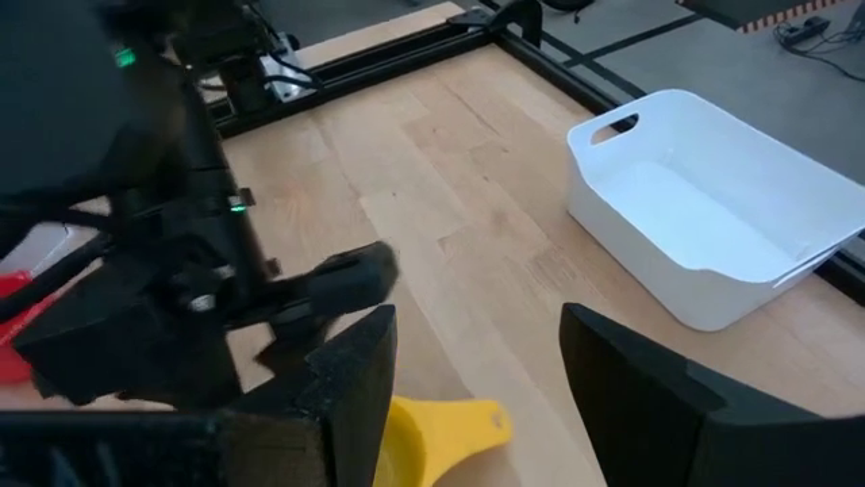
Q1. What is the current distance between the fingertips and the yellow measuring cup seen at x=439, y=432? I need it in millimeters. Just the number.
A1. 179

